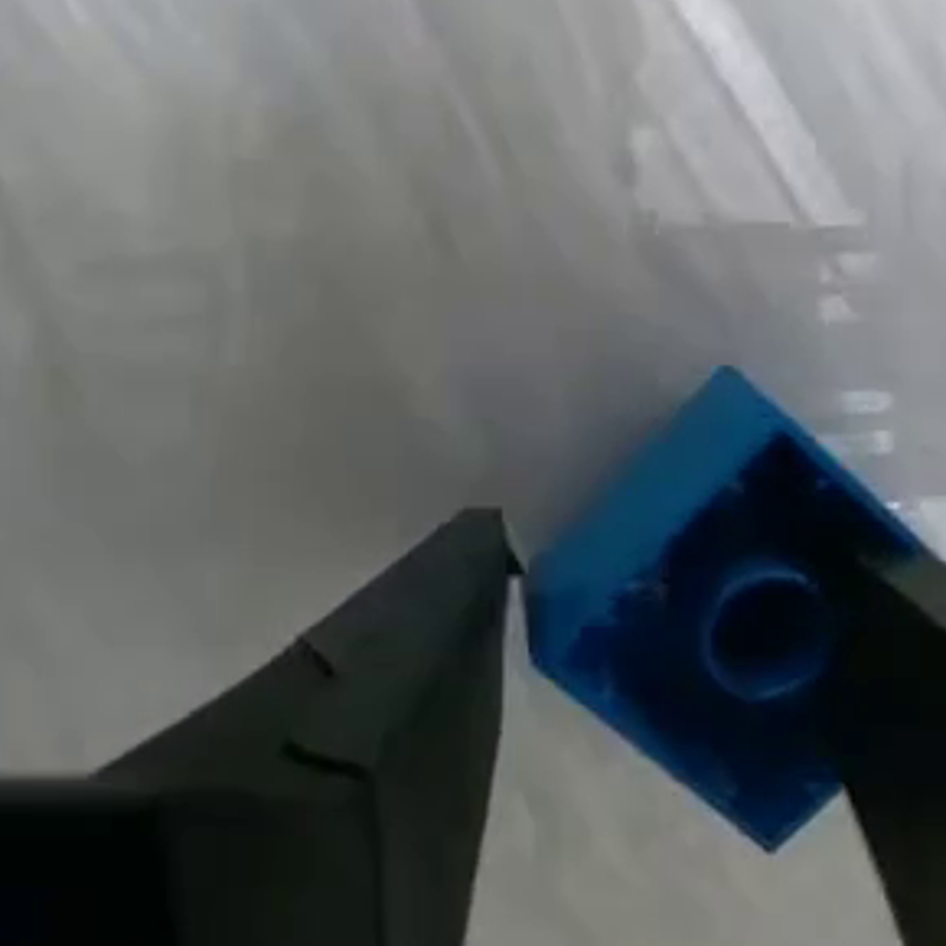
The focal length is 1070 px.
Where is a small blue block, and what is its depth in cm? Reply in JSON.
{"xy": [680, 618], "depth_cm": 9.3}
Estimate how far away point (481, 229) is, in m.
0.106
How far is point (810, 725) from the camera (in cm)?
9.6
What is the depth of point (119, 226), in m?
0.104
